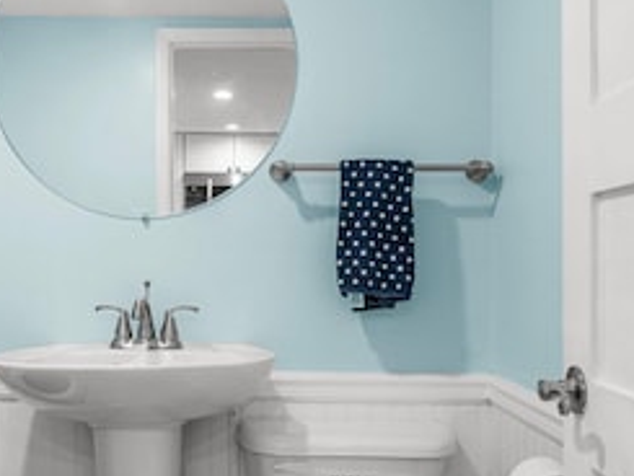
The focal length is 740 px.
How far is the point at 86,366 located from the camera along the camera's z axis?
130 centimetres

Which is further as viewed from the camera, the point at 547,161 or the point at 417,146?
the point at 417,146

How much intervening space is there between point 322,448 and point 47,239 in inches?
32.5

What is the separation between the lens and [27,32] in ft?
5.81

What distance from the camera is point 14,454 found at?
1.69 meters

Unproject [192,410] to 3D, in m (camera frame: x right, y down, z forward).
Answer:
(-0.24, 0.34, 1.41)

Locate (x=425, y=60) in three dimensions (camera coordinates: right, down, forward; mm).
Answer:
(255, -426, 1856)

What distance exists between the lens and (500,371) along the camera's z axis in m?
1.74

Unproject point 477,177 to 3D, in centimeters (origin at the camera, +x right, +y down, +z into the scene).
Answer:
(37, -14, 179)

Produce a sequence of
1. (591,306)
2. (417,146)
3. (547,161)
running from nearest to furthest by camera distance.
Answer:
(591,306)
(547,161)
(417,146)

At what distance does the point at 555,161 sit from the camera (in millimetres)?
1501

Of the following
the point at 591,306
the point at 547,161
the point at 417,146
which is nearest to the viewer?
the point at 591,306

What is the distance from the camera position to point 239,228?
180 centimetres

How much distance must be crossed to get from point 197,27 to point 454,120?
66cm

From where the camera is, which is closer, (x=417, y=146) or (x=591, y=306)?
(x=591, y=306)

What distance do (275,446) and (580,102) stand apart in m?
0.95

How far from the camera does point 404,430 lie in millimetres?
1697

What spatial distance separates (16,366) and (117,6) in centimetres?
93

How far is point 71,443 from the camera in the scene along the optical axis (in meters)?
1.70

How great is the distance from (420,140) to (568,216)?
84 cm

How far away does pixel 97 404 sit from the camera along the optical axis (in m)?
1.34

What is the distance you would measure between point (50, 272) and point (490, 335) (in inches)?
42.3

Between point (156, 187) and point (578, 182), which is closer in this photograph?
point (578, 182)
